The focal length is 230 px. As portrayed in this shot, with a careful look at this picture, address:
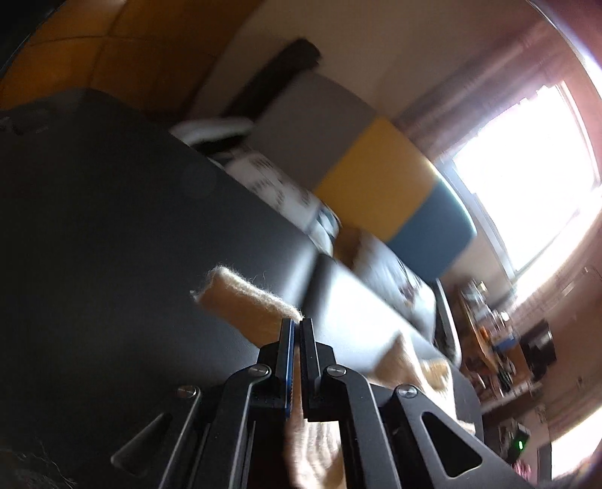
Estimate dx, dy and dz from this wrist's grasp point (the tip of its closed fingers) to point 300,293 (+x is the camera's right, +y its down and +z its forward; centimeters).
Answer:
(0.6, 1.5, 22.1)

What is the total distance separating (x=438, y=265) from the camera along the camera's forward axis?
1002 millimetres

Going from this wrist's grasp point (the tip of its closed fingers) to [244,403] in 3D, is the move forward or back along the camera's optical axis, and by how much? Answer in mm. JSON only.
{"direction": "back", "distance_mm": 69}

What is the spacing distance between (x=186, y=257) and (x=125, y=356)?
0.144 metres

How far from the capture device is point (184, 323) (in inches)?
8.35

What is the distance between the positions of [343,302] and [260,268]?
16.6 centimetres

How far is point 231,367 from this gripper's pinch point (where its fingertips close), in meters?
0.130

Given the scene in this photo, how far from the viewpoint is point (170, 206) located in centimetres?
29.4

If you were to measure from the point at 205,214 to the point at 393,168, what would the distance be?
32.11 inches

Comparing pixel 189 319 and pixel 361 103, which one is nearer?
pixel 189 319

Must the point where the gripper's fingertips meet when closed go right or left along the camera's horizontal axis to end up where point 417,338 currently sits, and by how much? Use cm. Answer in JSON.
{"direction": "right", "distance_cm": 30.5}

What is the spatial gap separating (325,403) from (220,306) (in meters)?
0.100

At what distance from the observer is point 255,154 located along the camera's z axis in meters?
0.770

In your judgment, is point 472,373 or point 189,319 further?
point 472,373

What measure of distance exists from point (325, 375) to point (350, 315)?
0.332 metres

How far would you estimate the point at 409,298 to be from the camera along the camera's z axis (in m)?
0.839

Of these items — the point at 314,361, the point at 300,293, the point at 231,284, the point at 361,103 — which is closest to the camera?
the point at 314,361

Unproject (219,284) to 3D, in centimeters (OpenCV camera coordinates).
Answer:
(-5.0, 1.5, 14.3)

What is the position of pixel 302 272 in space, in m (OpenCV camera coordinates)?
(0.010, 0.019, 0.386)

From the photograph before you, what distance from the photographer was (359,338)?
14.45 inches

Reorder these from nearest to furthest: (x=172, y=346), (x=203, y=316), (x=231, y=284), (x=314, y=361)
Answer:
(x=314, y=361) → (x=231, y=284) → (x=172, y=346) → (x=203, y=316)

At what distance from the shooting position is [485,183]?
1.016 meters

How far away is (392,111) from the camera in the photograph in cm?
91.4

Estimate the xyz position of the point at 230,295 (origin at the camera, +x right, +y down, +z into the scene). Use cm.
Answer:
(-4.2, 2.2, 14.3)

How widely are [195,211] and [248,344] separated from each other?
0.208 meters

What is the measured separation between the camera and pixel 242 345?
9.41 inches

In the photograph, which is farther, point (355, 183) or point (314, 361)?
point (355, 183)
